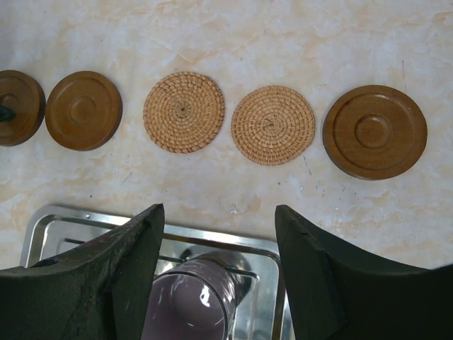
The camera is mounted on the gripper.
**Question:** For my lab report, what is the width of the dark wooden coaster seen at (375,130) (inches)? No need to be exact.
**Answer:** approx. 4 in

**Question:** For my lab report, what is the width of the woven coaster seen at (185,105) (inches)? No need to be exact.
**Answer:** approx. 4 in

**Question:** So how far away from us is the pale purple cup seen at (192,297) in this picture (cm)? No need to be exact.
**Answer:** approx. 33 cm

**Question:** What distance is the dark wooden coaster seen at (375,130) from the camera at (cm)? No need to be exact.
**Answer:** approx. 31 cm

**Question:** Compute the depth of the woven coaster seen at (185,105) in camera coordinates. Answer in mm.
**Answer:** approx. 353 mm

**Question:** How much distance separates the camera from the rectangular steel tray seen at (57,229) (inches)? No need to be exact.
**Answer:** approx. 14 in

